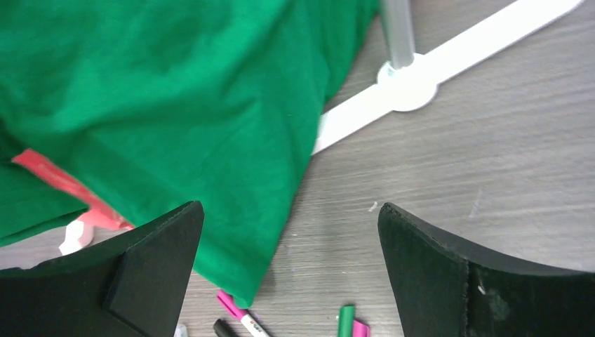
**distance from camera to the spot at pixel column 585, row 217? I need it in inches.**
9.7 inches

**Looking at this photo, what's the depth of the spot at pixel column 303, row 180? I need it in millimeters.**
346 millimeters

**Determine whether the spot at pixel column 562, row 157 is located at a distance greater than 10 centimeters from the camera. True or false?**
True

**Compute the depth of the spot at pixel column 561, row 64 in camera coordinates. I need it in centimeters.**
29.2 centimeters

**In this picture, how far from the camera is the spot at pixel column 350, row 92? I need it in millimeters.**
351 millimeters

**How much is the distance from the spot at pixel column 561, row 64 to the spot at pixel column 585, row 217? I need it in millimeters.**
151 millimeters

